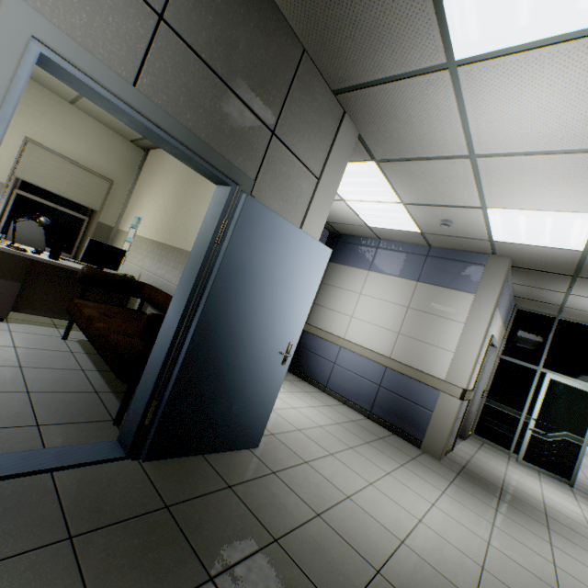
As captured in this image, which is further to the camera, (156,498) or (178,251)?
(178,251)

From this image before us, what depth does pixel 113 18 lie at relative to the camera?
143 centimetres

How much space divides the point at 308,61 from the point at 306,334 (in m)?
4.99

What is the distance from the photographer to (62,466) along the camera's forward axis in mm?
1766

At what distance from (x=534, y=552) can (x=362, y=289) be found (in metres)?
4.15

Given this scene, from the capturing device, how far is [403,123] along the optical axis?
2.64m

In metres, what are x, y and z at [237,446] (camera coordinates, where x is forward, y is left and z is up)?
(2.62, 0.50, -1.36)

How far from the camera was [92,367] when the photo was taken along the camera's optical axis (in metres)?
3.23

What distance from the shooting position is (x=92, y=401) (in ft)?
8.52

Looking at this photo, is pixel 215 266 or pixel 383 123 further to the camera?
pixel 383 123

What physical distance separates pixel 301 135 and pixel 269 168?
1.50 ft

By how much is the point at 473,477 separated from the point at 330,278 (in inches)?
163

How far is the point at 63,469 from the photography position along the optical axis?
69.8 inches

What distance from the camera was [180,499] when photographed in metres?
1.89

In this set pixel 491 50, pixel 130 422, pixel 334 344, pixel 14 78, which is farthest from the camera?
pixel 334 344

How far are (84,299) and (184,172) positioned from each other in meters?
2.41

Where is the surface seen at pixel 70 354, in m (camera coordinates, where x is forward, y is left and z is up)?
(3.34, 2.54, -0.68)

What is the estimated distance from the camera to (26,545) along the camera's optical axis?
1.31 m

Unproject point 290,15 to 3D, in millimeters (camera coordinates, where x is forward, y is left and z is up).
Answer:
(2035, 22, 1930)

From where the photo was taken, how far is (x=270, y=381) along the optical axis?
2.71 meters

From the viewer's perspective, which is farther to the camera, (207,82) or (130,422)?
(130,422)

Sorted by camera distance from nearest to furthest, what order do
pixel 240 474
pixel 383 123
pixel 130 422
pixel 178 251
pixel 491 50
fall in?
pixel 491 50 → pixel 130 422 → pixel 240 474 → pixel 383 123 → pixel 178 251

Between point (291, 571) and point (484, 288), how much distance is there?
14.9 ft
